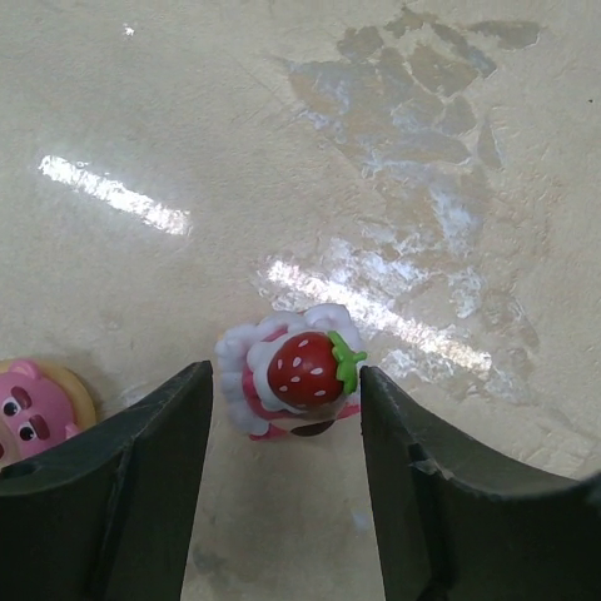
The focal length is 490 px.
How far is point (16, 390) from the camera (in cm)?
15.1
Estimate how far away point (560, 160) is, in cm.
21.5
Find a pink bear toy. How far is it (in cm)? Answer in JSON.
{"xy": [15, 413], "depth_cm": 14.9}
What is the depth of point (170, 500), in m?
0.12
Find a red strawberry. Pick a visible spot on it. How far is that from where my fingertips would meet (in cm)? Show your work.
Where the fingertips would meet: pixel (283, 385), depth ≈ 14.8 cm
Red strawberry: pixel (312, 369), depth ≈ 12.5 cm
Forward = object depth − fingertip depth = 12.5 − 14.8 = -2.3 cm
Right of the fingertips ≈ 0.9 cm
Down from the fingertips ≈ -0.8 cm
Total distance = √(forward² + right² + down²) = √((-2.3)² + 0.9² + (-0.8)²) = 2.6 cm
